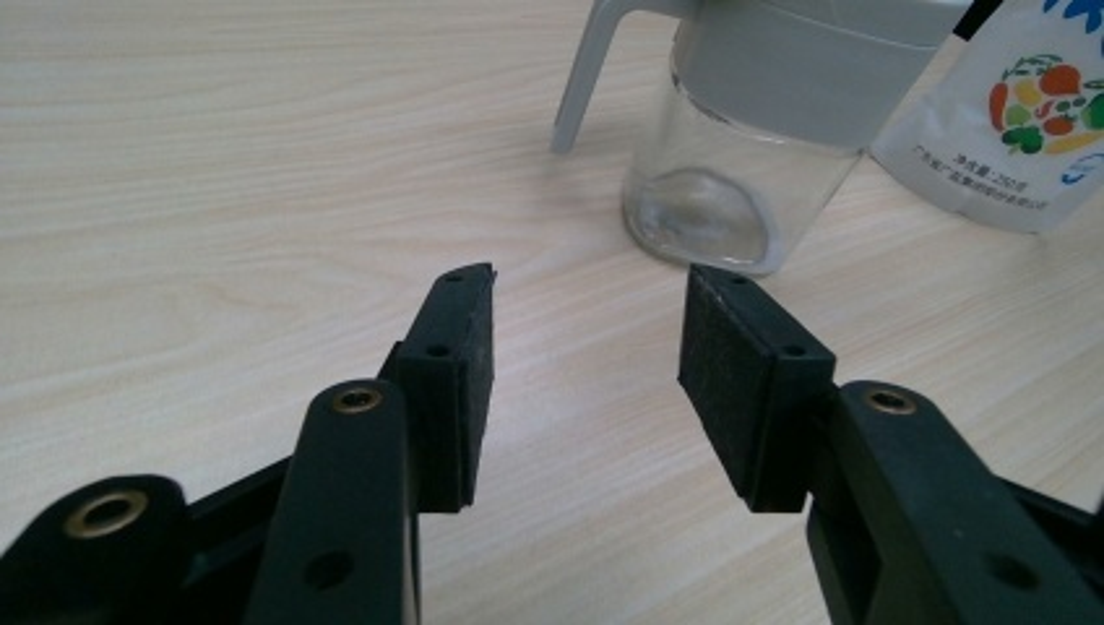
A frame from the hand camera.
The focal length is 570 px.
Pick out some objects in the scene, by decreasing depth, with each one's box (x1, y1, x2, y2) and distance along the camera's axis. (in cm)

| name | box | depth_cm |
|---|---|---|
| white plastic pouch | [870, 0, 1104, 232] | 27.1 |
| clear jar with grey lid | [552, 0, 969, 276] | 18.7 |

